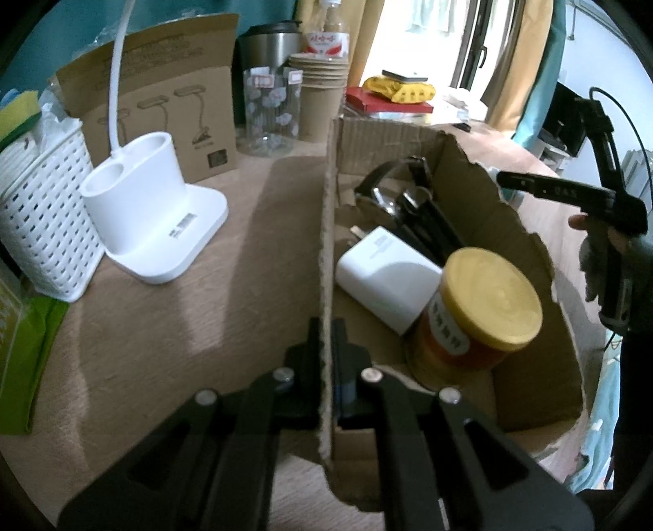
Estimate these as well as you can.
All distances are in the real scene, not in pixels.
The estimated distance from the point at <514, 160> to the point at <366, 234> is 45.2 cm.
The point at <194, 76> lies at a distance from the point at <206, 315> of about 20.1 cm.
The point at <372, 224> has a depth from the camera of 20.6 cm.
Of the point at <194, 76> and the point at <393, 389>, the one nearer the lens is the point at <393, 389>.
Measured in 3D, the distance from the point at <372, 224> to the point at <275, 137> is 15.0 cm.
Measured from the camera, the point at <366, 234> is 19.6 cm away.
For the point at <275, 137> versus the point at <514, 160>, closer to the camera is the point at <275, 137>.
